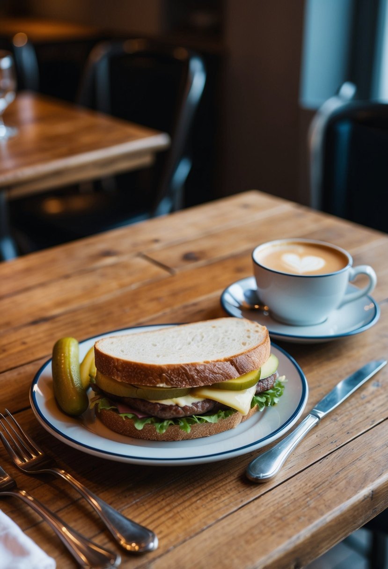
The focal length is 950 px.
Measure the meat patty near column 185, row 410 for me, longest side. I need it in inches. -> 5.6 inches
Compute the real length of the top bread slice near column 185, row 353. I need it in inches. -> 6.1 inches
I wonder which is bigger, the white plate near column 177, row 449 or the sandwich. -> the white plate
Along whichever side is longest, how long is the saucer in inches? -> 6.6 inches
